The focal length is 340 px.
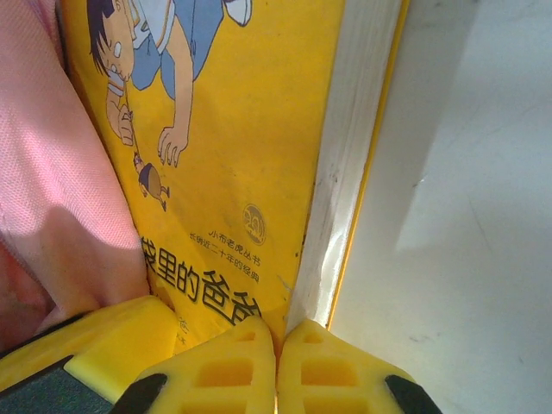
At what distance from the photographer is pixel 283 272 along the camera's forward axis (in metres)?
0.08

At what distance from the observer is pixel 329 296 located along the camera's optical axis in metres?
0.10

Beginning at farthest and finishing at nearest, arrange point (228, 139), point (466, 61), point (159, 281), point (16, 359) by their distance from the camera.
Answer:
point (159, 281), point (16, 359), point (228, 139), point (466, 61)

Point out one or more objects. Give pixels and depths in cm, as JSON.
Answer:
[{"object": "yellow book", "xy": [224, 147], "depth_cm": 8.3}]

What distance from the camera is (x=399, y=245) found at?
0.08 metres

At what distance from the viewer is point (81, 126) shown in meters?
0.13

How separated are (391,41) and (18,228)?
0.13m

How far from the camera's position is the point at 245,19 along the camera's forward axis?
6.8cm

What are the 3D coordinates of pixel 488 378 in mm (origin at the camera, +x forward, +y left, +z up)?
(73, -46, -36)

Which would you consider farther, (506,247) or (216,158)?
(216,158)

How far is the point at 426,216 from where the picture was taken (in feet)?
0.24

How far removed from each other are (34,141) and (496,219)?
138 mm

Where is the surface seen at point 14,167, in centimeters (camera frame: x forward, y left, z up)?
(11.4, 8.9, 1.4)

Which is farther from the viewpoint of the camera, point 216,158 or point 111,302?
point 111,302

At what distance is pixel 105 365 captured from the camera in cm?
9.8

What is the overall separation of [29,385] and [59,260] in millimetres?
50

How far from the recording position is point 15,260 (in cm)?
12.2

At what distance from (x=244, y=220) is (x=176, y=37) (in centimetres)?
5.0
